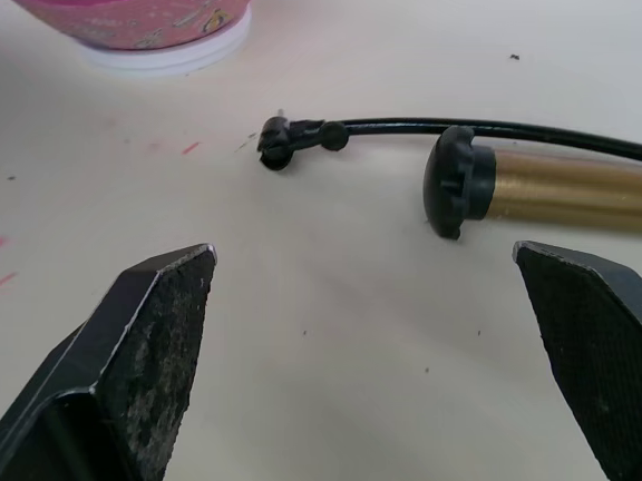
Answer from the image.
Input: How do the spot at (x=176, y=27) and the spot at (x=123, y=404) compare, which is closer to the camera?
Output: Going with the spot at (x=123, y=404).
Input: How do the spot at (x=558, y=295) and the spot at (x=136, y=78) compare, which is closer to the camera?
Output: Going with the spot at (x=558, y=295).
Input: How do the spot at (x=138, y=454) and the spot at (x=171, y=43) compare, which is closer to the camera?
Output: Going with the spot at (x=138, y=454).
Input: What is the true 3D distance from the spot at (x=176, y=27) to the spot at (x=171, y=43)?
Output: They're about 24 mm apart.
